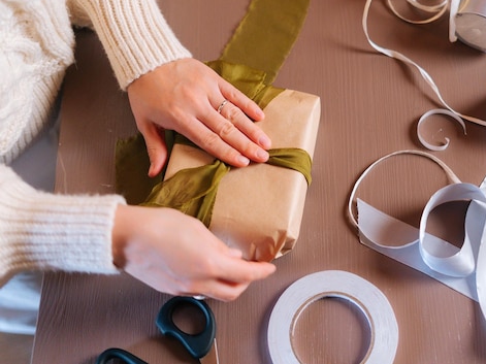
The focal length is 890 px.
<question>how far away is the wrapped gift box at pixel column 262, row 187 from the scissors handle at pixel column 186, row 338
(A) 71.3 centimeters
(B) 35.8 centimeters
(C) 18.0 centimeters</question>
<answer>(C) 18.0 centimeters</answer>
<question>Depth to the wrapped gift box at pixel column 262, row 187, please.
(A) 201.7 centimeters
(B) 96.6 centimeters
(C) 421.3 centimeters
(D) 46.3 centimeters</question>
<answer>(B) 96.6 centimeters</answer>
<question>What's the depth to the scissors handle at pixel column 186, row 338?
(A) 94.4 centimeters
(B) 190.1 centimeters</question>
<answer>(A) 94.4 centimeters</answer>
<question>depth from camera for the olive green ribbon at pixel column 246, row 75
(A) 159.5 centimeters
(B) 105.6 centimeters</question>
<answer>(B) 105.6 centimeters</answer>
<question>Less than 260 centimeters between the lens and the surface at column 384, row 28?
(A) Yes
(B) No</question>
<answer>(A) Yes</answer>
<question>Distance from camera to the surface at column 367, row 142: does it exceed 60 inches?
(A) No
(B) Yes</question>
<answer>(A) No</answer>
